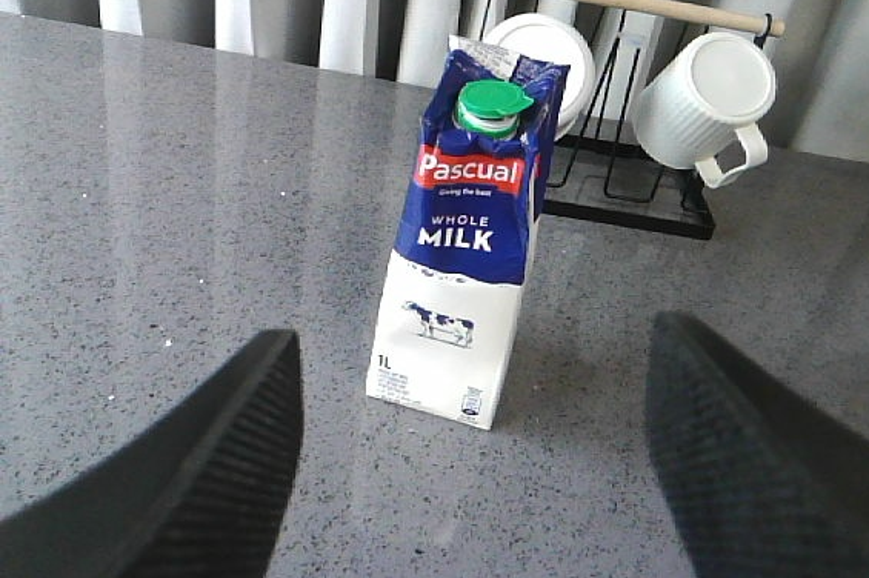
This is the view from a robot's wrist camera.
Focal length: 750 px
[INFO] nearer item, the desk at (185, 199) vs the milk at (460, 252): milk
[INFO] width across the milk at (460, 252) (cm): 6.4
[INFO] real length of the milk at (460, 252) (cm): 20.7
